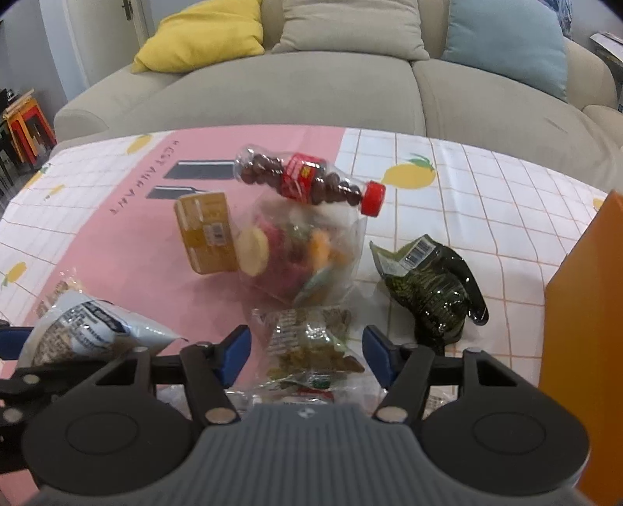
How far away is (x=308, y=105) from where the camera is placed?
0.443m

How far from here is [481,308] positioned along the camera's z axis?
0.172m

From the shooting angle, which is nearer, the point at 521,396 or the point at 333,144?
the point at 521,396

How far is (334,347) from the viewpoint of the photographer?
5.92 inches

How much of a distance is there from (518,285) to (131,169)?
0.503 m

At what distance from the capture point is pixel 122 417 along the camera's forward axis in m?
0.048

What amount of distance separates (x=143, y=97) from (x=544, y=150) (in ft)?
3.197

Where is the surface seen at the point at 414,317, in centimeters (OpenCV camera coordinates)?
(7.7, 4.0, 19.7)

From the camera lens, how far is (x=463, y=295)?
0.572 ft

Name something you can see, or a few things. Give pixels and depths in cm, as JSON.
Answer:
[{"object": "desk", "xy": [129, 249], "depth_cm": 26.0}, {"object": "slick dark-green plastic pouch", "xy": [432, 290], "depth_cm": 17.8}, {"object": "red cap", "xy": [372, 198], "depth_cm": 16.8}]

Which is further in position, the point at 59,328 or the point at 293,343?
the point at 293,343

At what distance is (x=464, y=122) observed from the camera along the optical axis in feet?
1.328

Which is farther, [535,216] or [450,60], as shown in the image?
[450,60]

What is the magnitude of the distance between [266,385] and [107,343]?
0.276ft

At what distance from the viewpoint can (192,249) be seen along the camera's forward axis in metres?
0.211

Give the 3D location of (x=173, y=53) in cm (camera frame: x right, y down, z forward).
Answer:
(-41.8, -65.4, 66.7)

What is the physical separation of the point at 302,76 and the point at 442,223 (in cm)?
46.7

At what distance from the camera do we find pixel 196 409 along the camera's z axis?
0.186 ft
